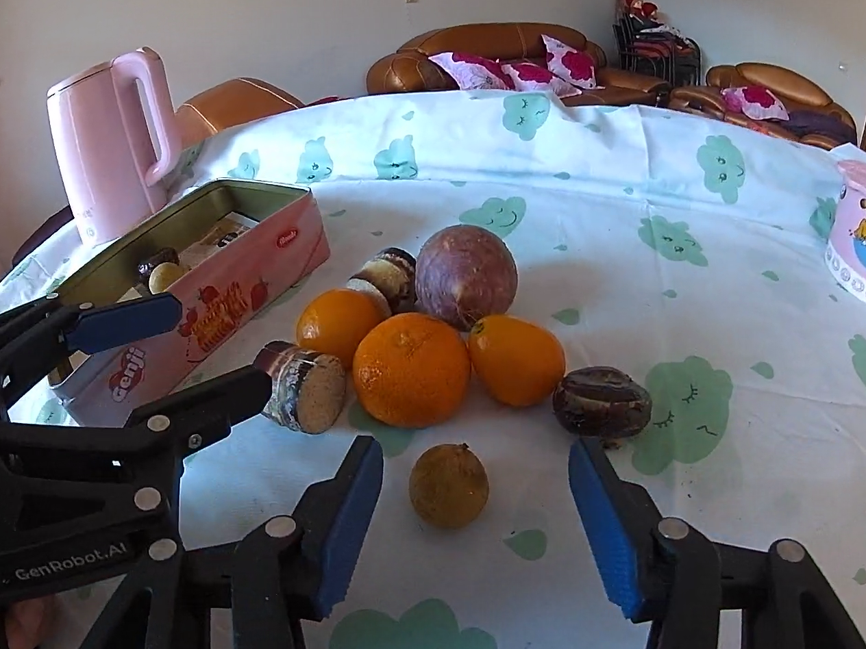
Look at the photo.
Viewed in portrait after a clockwise quarter-turn, does the dark brown fruit located at (600, 399) lie toward the bottom or top? bottom
If the dark brown fruit located at (600, 399) and the round purple fruit located at (466, 276) were swept rightward together in the camera's view, which of the round purple fruit located at (466, 276) or the dark brown fruit located at (600, 399) would be at the back, liable to be bumped from behind? the round purple fruit
